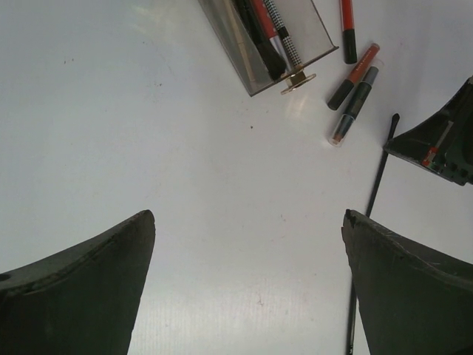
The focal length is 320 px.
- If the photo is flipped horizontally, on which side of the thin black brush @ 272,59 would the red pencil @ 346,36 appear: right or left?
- left
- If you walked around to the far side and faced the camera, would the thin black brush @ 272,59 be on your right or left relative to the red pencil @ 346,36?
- right
